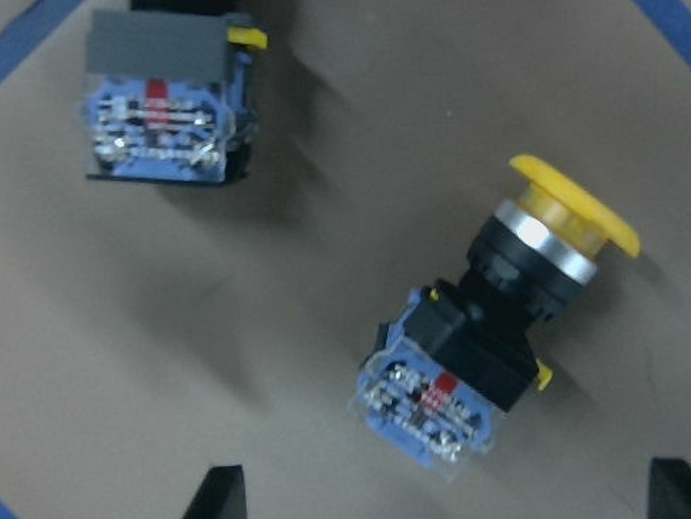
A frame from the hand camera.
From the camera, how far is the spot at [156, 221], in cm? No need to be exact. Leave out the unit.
19

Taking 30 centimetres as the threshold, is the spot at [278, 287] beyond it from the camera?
no

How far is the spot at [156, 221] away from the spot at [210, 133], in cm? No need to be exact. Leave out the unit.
4

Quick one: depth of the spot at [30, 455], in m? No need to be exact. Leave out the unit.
0.20

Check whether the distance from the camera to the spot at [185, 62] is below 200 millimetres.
yes

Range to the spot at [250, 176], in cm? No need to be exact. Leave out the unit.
19

